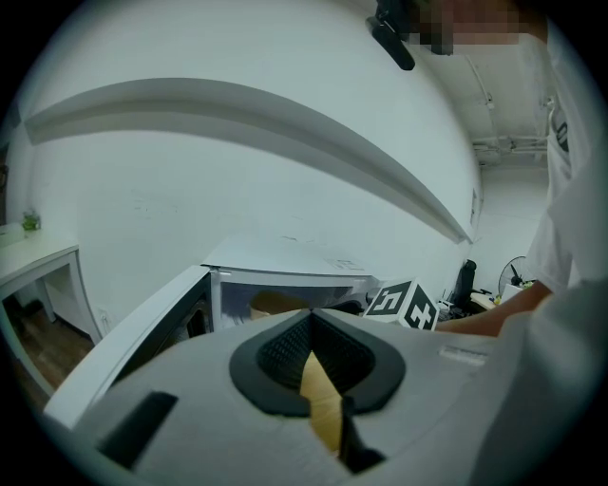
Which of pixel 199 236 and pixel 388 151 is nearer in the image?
pixel 199 236

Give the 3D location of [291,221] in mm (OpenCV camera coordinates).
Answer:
(-70, -92, 640)

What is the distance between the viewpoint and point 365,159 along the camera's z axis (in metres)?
0.702

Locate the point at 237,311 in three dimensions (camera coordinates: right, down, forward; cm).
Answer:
(-20.3, 20.7, 37.4)

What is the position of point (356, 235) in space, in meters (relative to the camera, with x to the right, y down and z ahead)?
(0.283, -0.035, 0.785)

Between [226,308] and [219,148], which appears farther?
[219,148]

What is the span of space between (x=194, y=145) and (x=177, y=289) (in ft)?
2.054

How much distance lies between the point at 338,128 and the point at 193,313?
0.726m

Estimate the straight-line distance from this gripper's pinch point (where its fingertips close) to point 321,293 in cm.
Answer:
30.6

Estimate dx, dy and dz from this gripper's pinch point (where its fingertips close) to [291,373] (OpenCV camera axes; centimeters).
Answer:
(-1.8, 2.9, -3.9)

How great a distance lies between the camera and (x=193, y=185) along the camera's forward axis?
0.466 metres

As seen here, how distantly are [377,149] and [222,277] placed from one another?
0.770 metres

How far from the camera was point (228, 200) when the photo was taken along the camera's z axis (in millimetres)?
529

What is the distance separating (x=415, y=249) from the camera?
1.058 meters

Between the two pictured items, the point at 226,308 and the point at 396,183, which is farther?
the point at 396,183

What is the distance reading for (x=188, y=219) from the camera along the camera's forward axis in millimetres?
483

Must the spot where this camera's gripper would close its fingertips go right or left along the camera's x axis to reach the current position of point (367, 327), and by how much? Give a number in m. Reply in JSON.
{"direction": "right", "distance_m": 0.027}

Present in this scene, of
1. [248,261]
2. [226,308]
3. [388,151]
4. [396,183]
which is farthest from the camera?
[396,183]

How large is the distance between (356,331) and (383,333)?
1.4cm

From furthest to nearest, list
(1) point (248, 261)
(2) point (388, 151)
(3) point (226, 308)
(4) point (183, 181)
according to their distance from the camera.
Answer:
1. (2) point (388, 151)
2. (4) point (183, 181)
3. (3) point (226, 308)
4. (1) point (248, 261)

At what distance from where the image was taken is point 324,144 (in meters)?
0.619

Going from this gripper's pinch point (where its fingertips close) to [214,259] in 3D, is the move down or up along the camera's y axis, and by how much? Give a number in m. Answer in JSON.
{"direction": "up", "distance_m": 0.023}

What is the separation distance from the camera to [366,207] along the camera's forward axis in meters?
0.774

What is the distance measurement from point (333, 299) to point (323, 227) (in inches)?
15.74

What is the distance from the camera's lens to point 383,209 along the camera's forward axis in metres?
0.826

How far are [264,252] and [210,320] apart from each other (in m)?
0.187

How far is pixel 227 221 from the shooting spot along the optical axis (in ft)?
1.781
